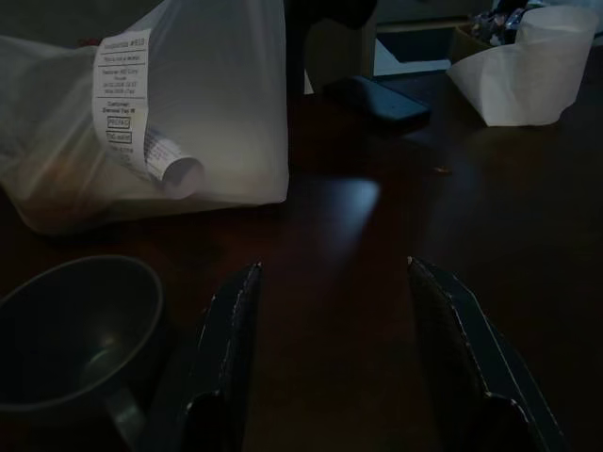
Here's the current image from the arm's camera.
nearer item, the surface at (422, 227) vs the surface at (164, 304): The surface at (164, 304)
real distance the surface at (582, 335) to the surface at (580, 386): 3.8 cm
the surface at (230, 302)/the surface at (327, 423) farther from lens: The surface at (327, 423)
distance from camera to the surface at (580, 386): 21.6 cm
